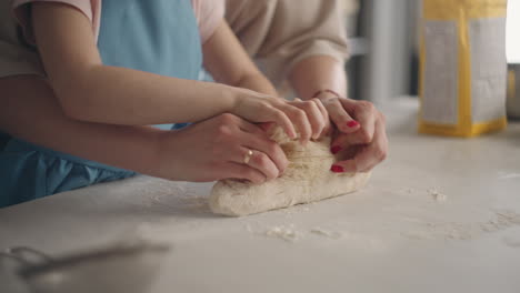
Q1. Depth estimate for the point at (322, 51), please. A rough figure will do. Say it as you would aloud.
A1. one hundred nineteen centimetres

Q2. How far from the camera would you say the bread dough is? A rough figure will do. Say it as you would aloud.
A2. eighty-eight centimetres

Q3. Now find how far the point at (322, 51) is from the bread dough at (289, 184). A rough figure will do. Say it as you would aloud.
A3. thirty-seven centimetres

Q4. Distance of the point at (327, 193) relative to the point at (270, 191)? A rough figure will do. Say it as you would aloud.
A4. eight centimetres

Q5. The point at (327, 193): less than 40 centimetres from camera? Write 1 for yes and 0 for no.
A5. 0

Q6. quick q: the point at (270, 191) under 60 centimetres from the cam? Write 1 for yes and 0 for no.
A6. 0

